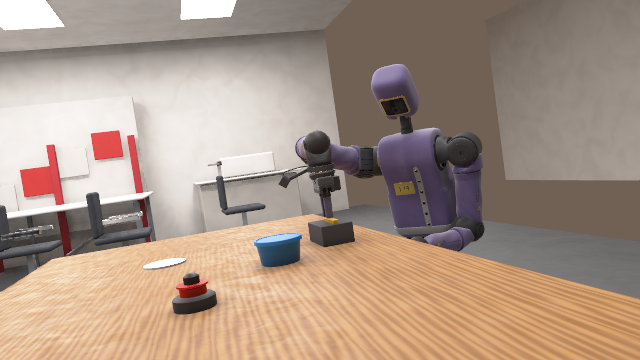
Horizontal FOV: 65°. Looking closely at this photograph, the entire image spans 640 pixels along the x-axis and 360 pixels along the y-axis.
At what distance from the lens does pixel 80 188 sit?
741.0 centimetres

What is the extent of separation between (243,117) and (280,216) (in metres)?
2.07

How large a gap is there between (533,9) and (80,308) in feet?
30.59

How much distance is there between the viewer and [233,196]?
707.7cm

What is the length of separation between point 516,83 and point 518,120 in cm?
69.0

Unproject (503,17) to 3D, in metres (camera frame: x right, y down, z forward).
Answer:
(3.448, -3.053, 9.433)

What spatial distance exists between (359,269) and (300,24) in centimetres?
783.6

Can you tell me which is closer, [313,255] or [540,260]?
[313,255]

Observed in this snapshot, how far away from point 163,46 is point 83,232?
317.9 cm

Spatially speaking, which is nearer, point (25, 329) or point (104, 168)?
point (25, 329)

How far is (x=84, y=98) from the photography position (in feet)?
25.41

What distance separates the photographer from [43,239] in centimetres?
759.2

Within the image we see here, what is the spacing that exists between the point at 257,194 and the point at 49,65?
12.390 feet

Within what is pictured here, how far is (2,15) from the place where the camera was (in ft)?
19.42

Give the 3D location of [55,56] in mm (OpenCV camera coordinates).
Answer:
(-4022, -1878, 7632)

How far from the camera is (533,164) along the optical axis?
924.1 centimetres

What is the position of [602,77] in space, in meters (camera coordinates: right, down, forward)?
(4.226, -1.533, 7.510)

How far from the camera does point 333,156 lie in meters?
1.50

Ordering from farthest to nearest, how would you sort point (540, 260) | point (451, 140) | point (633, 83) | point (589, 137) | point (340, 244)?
point (589, 137), point (633, 83), point (540, 260), point (451, 140), point (340, 244)

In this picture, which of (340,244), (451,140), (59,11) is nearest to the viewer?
(340,244)

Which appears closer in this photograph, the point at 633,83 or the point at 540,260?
the point at 540,260

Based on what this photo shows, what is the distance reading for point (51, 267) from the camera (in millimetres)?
1519

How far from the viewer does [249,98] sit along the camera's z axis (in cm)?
843.5
